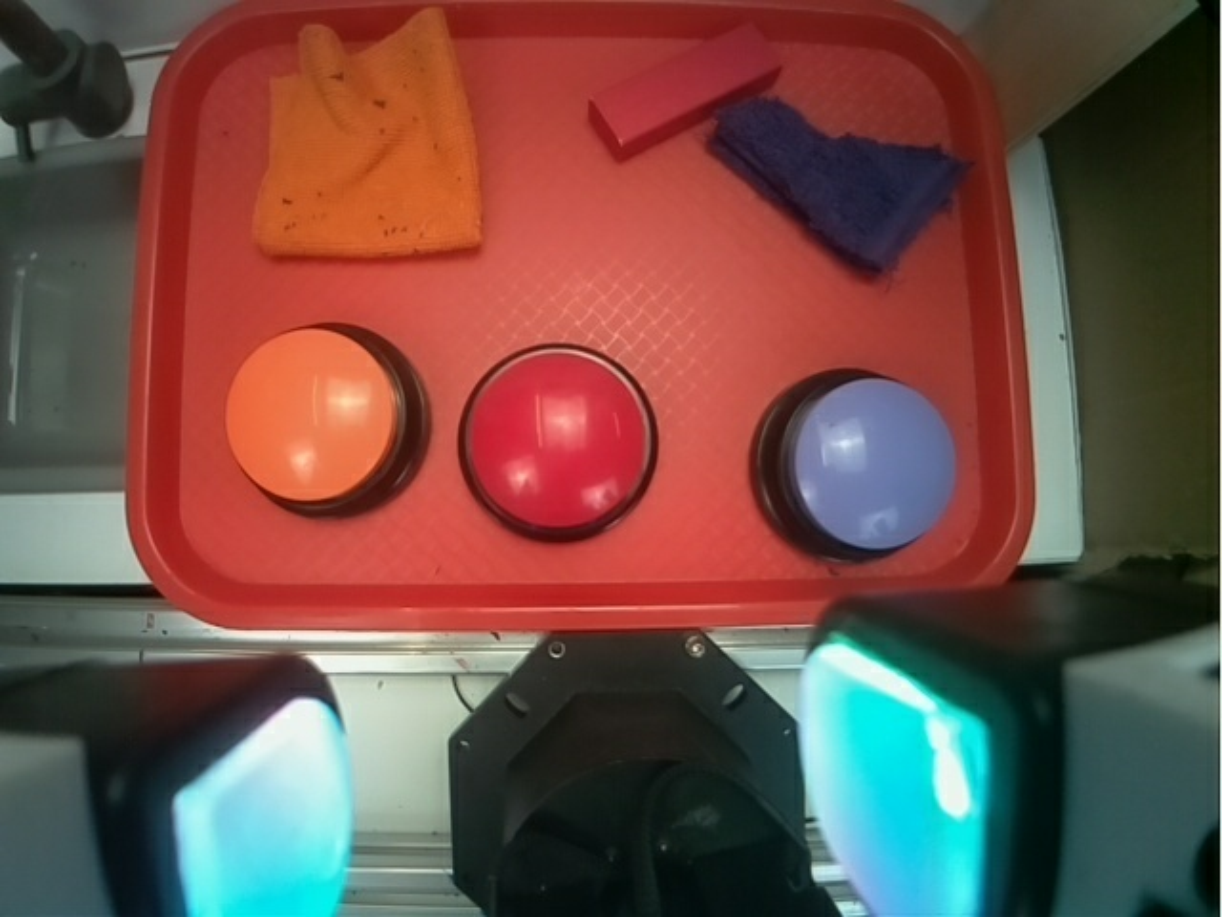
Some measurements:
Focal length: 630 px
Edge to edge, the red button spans 3.2 inches.
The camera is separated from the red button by 10.1 inches.
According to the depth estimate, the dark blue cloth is 11.1 inches from the camera.
